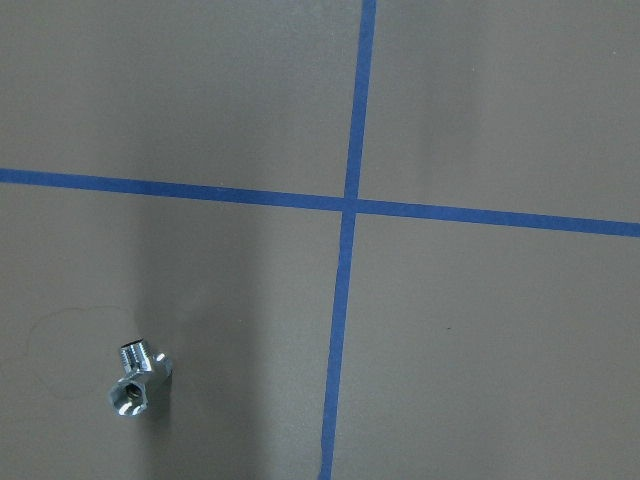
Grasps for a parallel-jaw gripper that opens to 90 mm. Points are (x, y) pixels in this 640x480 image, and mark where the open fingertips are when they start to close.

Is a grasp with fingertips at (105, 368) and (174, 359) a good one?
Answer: Yes

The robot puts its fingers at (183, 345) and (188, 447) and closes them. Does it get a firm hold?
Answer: No

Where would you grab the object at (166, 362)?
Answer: [[107, 389], [173, 360]]

